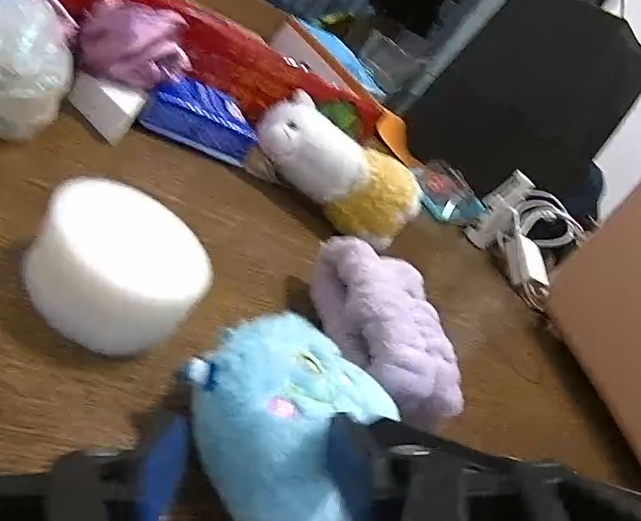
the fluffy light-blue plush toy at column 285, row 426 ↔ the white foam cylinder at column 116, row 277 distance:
68 mm
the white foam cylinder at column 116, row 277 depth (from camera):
168 mm
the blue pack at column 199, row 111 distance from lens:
330 mm
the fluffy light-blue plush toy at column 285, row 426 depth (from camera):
147 mm
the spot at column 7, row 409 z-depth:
142 mm
